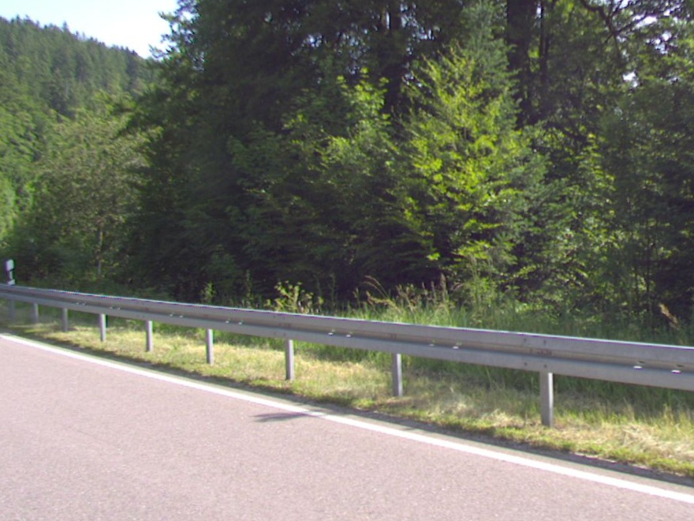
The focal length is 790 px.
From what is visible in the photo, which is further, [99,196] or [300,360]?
[99,196]

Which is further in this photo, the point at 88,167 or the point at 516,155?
the point at 88,167

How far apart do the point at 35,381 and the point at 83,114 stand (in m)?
58.9

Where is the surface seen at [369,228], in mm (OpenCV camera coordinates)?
(520, -647, 16537)

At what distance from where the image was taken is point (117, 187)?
5954 cm

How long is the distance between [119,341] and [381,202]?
5.23m

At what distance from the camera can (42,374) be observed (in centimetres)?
1085

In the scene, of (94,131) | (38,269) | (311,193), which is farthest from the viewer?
(94,131)

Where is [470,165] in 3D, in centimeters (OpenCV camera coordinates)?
(236, -176, 1476)

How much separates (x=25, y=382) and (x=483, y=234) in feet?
27.7

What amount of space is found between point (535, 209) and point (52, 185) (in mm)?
54707

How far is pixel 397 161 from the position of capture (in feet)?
51.8

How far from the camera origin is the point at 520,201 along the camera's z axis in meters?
14.5

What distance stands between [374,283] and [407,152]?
9.18 ft

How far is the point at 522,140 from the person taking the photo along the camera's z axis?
1398 cm

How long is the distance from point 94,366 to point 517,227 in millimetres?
8127

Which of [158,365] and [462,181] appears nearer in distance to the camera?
[158,365]

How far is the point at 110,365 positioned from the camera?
1155 cm

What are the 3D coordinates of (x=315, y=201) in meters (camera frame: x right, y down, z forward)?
(-0.63, -1.31, 18.48)

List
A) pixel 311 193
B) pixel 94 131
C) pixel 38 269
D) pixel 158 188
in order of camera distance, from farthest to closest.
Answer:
1. pixel 94 131
2. pixel 158 188
3. pixel 38 269
4. pixel 311 193

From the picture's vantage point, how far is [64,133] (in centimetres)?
6031

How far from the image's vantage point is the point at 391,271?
1631cm

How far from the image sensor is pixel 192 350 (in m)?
13.3
